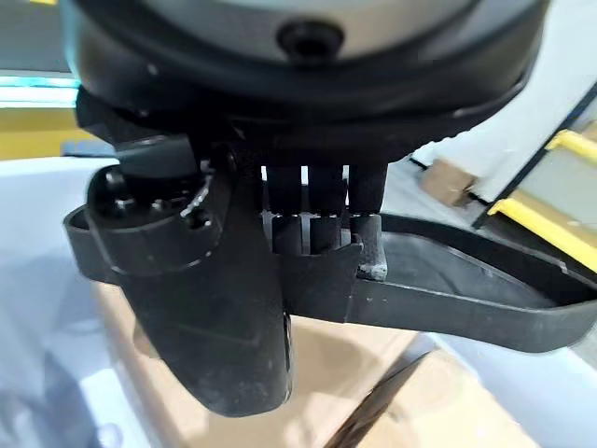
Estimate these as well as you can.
3D distance between the point at (420, 298) and the point at (246, 275) (cm) ... 7.1
the point at (186, 333) camera depth (cm) ... 6.7
the point at (403, 388) vs the point at (274, 357) farther ... point at (403, 388)
range to the point at (246, 275) (cm) ... 6.8
greater camera distance (the point at (238, 206), the point at (492, 331)) ... point at (492, 331)
point-to-point distance the point at (403, 388)–the point at (238, 206) (cm) ... 31.6
depth at the point at (420, 298) (cm) ... 10.7
